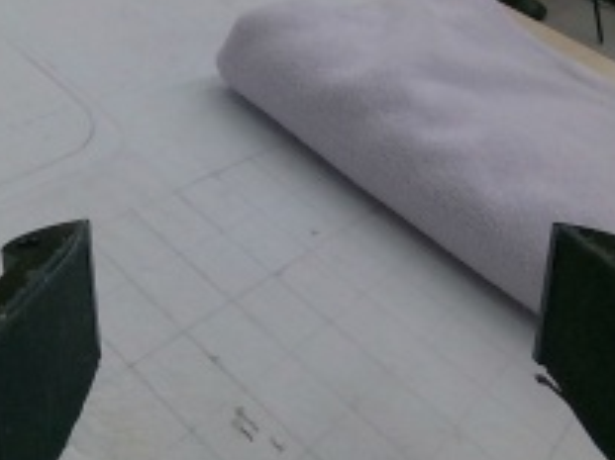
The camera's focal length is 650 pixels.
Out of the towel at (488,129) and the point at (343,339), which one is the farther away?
I think the towel at (488,129).
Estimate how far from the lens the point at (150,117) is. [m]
Maybe 0.251 m.
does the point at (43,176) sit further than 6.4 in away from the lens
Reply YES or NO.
YES
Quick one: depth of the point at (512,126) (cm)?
Roughly 25.6 cm from the viewpoint.
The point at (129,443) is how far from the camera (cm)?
That's 14.8 cm.
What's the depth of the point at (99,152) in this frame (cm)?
Maybe 22.4 cm.
